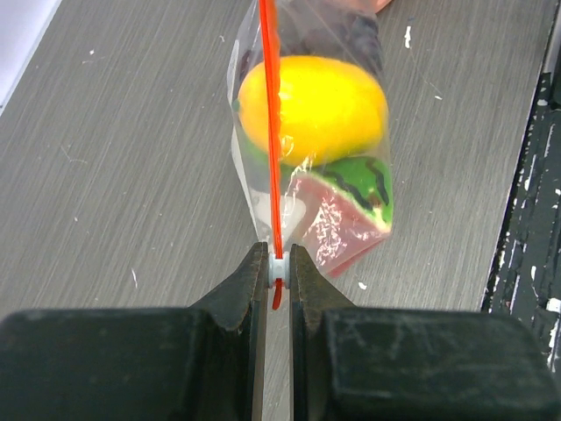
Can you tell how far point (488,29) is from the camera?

40.8 cm.

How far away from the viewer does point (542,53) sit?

38.9 cm.

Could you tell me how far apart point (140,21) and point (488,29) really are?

48.0 cm.

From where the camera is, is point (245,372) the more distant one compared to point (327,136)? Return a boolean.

False

